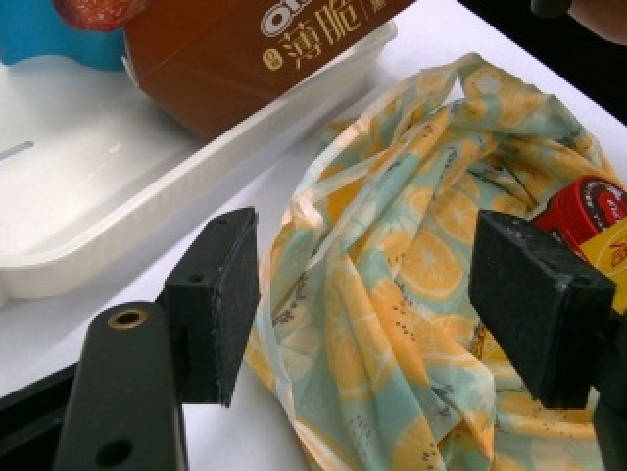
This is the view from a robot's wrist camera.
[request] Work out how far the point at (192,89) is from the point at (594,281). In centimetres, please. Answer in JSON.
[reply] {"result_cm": 18.6}
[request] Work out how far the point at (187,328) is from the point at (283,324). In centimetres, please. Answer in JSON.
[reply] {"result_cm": 11.3}
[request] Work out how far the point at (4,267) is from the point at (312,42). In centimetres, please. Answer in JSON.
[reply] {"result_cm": 15.3}
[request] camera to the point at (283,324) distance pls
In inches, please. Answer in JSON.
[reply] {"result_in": 7.3}
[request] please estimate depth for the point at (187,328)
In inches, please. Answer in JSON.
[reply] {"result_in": 2.9}
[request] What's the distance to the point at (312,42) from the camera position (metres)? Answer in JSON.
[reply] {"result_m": 0.198}
